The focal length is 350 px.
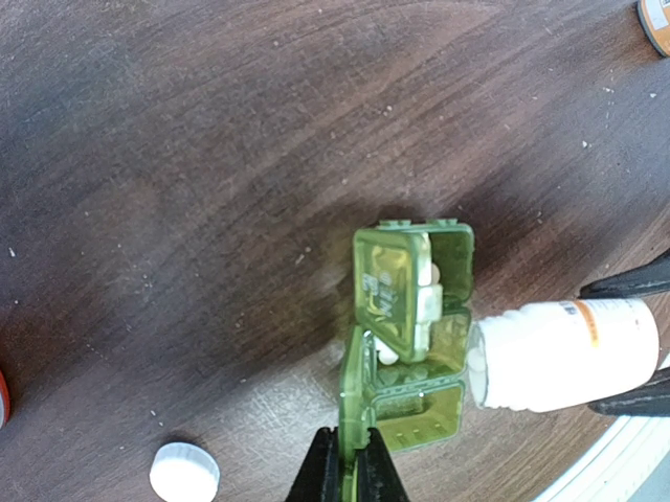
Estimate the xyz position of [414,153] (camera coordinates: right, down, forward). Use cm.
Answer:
(2.8, -4.3, 13.4)

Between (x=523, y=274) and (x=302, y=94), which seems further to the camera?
(x=523, y=274)

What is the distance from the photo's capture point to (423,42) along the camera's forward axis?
130 mm

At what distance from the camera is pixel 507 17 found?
0.449 feet

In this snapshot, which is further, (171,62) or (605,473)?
(605,473)

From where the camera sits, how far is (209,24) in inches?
4.47

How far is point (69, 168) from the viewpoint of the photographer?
109mm

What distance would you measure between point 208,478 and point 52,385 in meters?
0.082

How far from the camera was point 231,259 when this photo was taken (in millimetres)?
125

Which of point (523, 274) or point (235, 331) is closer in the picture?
point (235, 331)

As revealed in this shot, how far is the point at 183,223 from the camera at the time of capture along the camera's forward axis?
121mm

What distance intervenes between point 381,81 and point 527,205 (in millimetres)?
86

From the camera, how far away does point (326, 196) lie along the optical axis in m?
0.130

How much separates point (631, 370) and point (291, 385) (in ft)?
0.395

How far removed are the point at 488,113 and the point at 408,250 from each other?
0.095 metres

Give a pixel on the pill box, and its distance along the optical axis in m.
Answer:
(418, 409), 0.127 m

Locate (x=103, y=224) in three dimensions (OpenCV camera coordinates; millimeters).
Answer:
(-93, -14, 114)

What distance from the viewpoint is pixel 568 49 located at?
0.145m
